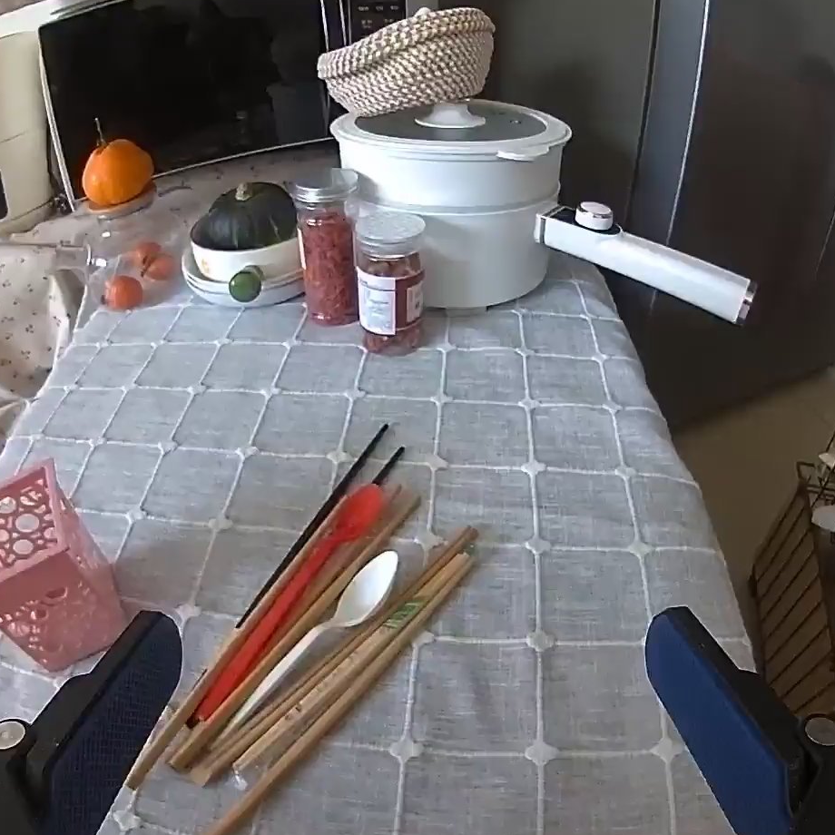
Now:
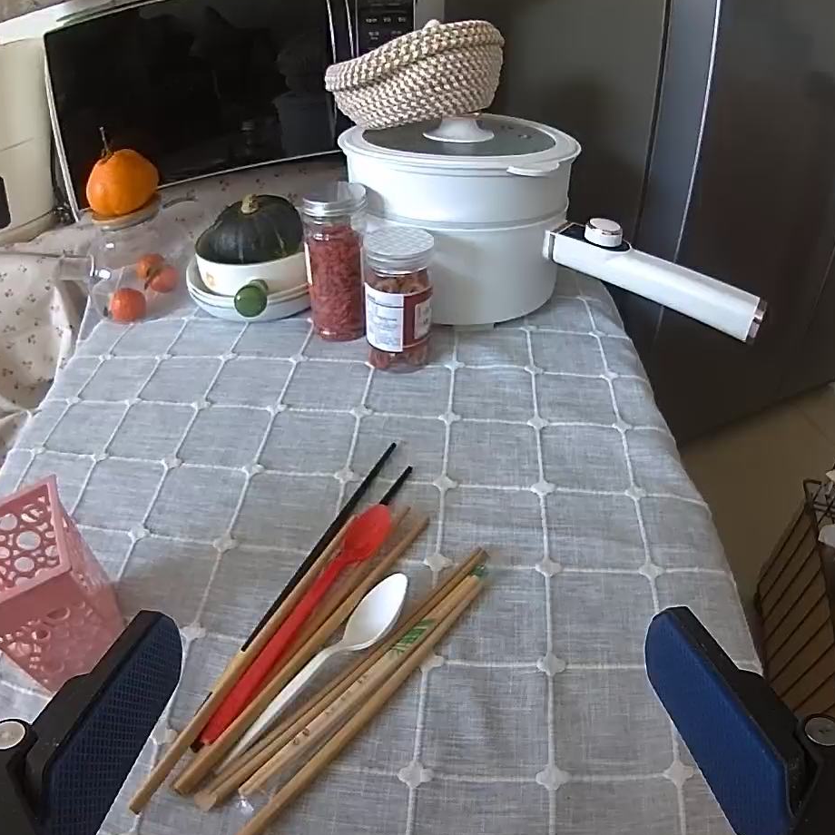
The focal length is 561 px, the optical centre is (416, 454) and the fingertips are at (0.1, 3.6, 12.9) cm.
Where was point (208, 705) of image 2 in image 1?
[203, 682]
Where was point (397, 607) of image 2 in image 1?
[388, 585]
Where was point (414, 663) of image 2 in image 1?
[404, 640]
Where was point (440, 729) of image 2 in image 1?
[430, 704]
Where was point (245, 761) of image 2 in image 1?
[239, 737]
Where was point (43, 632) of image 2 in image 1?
[41, 612]
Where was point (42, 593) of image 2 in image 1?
[40, 573]
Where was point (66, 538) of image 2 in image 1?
[64, 521]
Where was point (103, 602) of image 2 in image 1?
[100, 582]
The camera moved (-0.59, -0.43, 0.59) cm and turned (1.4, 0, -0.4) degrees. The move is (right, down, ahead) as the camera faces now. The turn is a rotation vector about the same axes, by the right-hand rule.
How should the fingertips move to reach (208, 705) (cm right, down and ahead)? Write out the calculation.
Same point in image 1: (203, 682)
Lens distortion: too large to triangulate
Depth by eye ≈ 26.9 cm
Right of the camera ≈ -11.3 cm
Down from the camera ≈ 13.7 cm
From the fingertips = (right, down, depth) − fingertips = (-11.3, 13.7, 26.9) − (0.1, 3.6, 12.9) = (-11.4, 10.1, 14.0) cm
Between the fingers? no
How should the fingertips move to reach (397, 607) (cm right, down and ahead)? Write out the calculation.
Same point in image 1: (388, 585)
Lens distortion: small
Corrected for the turn = (388, 585) rotated by (-1.4, 0, 0.4) degrees = (387, 599)
Parallax in x = 387 − 397 = -10 px
Pixels from centre = 387 − 416 = -29 px
Depth = (focal length × move right − pixels from centre × move ahead) ÷ parallax = (561 × (-0.59) − (-29) × 0.59) ÷ (-10) = (-330.99 − (-17.11)) ÷ (-10) = -313.88 ÷ (-10) = 31.4 cm
Right of the camera ≈ -1.0 cm
Down from the camera ≈ 8.8 cm
From the fingertips = (right, down, depth) − fingertips = (-1.0, 8.8, 31.4) − (0.1, 3.6, 12.9) = (-1.1, 5.2, 18.5) cm
Between the fingers? no
